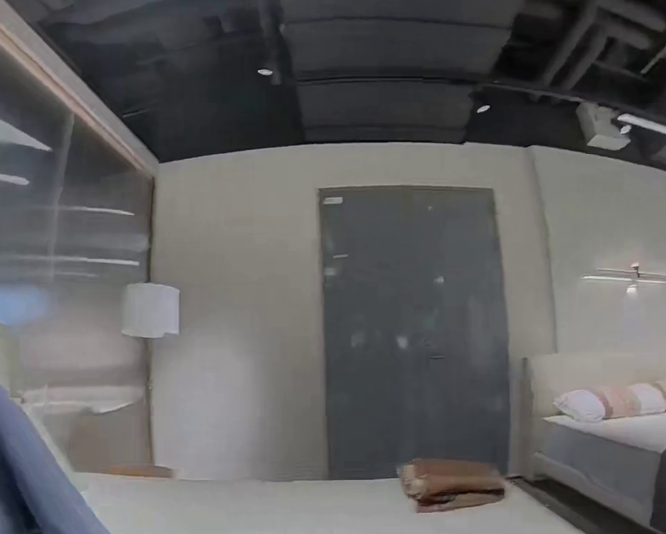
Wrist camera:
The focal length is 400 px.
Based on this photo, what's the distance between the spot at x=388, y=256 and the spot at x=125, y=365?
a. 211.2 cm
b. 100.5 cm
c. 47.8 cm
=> a.
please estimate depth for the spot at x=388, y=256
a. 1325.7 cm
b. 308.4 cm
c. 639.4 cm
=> b.
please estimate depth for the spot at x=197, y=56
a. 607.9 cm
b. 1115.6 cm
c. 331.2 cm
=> c.
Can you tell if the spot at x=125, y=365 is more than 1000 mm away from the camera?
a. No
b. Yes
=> b.
